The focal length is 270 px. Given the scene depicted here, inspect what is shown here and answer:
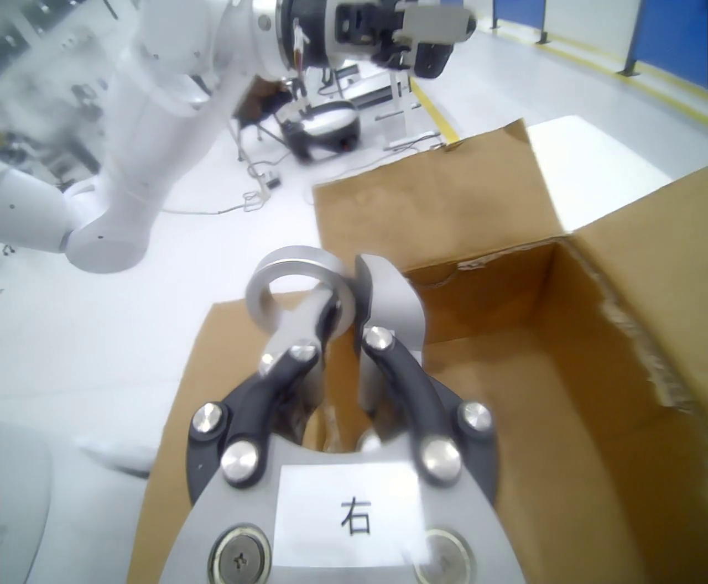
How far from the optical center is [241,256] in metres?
1.987

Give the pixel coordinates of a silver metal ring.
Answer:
(300, 287)

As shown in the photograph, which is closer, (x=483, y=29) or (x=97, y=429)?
(x=97, y=429)

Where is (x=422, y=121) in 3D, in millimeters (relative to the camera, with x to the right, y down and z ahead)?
(690, -1482, 2379)

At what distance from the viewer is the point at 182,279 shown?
203.0 centimetres

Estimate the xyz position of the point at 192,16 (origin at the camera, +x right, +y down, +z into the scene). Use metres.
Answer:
(-0.134, -0.233, 0.212)

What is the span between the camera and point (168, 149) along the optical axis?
0.963ft

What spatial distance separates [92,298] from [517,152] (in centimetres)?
315.6

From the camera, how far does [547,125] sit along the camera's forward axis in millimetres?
577

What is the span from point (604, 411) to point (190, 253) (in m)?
2.550

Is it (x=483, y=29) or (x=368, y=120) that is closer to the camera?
(x=368, y=120)

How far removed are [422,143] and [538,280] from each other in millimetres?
2260

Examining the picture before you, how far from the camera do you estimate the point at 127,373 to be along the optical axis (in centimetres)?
163.5

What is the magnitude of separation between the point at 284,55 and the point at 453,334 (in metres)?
0.353

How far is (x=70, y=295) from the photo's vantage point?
2.412m

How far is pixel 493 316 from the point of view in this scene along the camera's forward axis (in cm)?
31.2

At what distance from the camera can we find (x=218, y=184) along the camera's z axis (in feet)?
8.998

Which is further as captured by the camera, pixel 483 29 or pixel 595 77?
pixel 483 29
